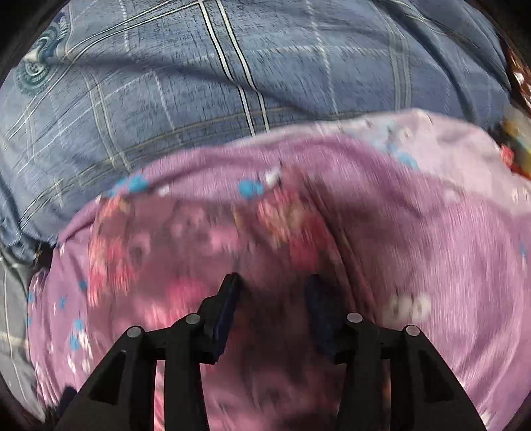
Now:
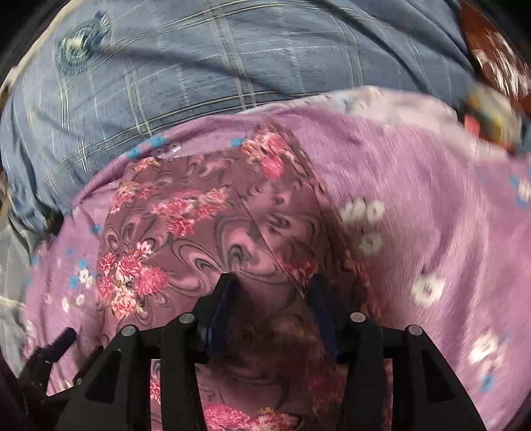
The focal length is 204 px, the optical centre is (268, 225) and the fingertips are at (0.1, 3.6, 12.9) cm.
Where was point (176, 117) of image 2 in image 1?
[159, 145]
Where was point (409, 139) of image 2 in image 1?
[473, 217]
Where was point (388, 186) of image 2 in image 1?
[439, 276]
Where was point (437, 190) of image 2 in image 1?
[486, 289]
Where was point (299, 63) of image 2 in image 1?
[332, 70]
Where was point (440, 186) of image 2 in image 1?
[493, 285]
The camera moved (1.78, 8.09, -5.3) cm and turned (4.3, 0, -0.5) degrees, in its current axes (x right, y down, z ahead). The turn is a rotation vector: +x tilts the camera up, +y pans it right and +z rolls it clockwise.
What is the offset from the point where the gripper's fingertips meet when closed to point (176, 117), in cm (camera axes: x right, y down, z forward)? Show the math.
Match in image 1: (159, 145)
Lens distortion: too large to triangulate
Depth ≈ 22.8 cm
Right of the camera ≈ -12.5 cm
Down from the camera ≈ -14.7 cm
From the fingertips = (right, down, depth) - fingertips = (-12.5, -14.7, 22.8) - (0.1, 3.6, 12.9) = (-12.6, -18.3, 9.9) cm
Between the fingers? no
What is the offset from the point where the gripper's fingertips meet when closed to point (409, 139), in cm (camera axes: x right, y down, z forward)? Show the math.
Match in image 1: (473, 217)
Lens distortion: too large to triangulate
Depth ≈ 14.4 cm
Right of the camera ≈ 13.1 cm
Down from the camera ≈ -8.1 cm
From the fingertips = (right, down, depth) - fingertips = (13.1, -8.1, 14.4) - (0.1, 3.6, 12.9) = (13.0, -11.7, 1.5) cm
Between the fingers? no
